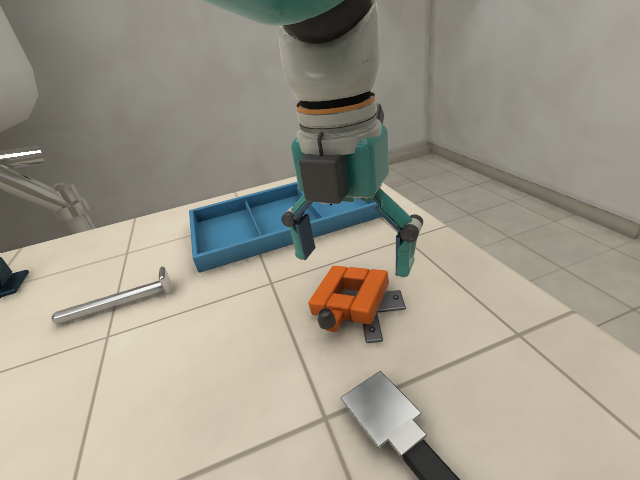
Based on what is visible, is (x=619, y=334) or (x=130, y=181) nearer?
(x=619, y=334)

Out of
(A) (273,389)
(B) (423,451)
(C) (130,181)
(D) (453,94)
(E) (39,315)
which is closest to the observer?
(B) (423,451)

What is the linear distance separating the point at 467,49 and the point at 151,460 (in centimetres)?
271.5

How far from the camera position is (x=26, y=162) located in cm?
134.2

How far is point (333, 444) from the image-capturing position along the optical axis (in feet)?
0.897

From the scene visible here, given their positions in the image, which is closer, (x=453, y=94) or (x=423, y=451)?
(x=423, y=451)

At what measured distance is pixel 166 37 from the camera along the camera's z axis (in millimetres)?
2083

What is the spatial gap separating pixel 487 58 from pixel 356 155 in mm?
2410

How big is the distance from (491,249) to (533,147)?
767 mm

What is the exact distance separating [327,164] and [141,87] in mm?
2363

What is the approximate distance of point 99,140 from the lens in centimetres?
220.9

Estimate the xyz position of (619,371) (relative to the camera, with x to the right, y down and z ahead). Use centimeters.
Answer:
(24.9, 10.9, 29.2)

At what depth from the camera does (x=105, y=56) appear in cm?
202.7

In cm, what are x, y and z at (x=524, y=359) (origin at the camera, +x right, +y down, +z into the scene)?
(18.3, 10.7, 31.4)

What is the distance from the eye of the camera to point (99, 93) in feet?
6.883

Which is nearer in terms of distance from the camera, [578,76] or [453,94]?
[578,76]

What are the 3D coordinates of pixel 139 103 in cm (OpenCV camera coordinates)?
(-112.5, -85.1, 219.0)

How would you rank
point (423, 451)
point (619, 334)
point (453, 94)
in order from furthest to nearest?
point (453, 94) → point (619, 334) → point (423, 451)

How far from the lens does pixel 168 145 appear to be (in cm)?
235.6

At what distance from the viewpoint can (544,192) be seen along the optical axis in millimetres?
2062

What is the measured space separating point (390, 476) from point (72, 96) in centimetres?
256.1

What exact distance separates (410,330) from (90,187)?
2.566 metres

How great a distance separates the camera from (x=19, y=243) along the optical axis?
2324 mm
